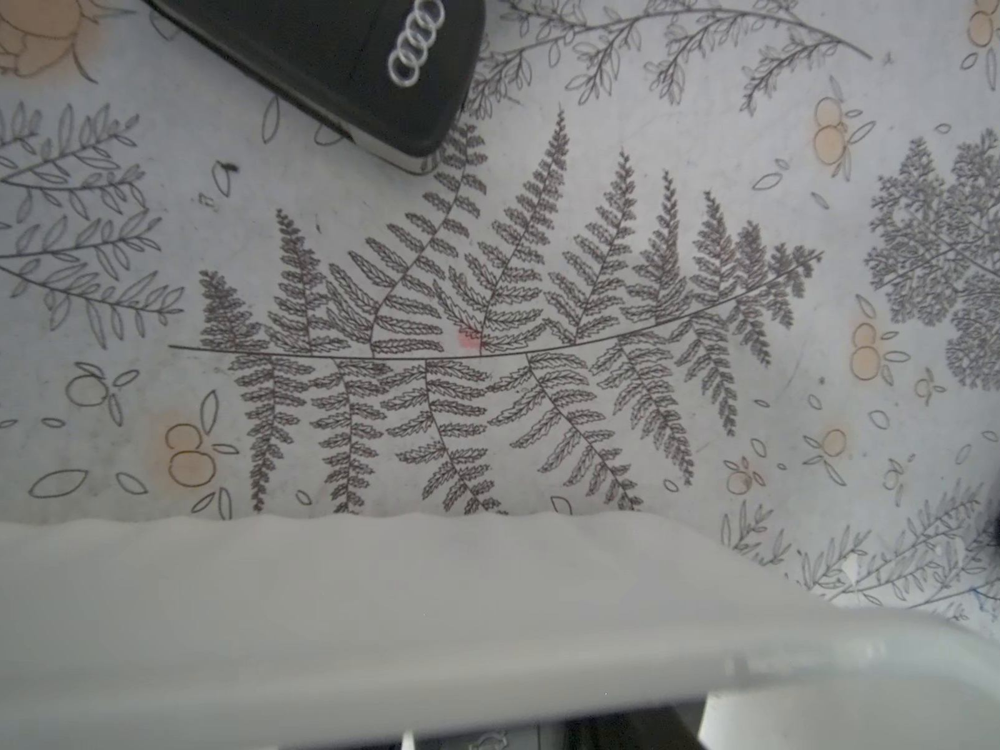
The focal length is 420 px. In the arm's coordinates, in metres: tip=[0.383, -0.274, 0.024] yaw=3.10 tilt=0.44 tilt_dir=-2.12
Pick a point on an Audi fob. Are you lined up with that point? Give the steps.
Audi fob: pixel (372, 64)
Where the gripper would land: (474, 584)
Offset right in the image ≈ -0.021 m
Offset up in the image ≈ 0.103 m
Image right, in the arm's axes = (cos(yaw), sin(yaw)) = (cos(3.10), sin(3.10)) = (-0.999, 0.042)
Image up, in the arm's axes = (-sin(yaw), cos(yaw)) = (-0.042, -0.999)
Move = offset right × image right + offset up × image up = -0.021 × (-0.999, 0.042) + 0.103 × (-0.042, -0.999) = (0.017, -0.104) m
New position = tip + move = (0.383, -0.274) + (0.017, -0.104) = (0.400, -0.378) m
Length of the move = √(0.017² + (-0.104)²) = 0.105 m
Lined up (within 0.02 m)? 0.105 ≥ 0.02, so no
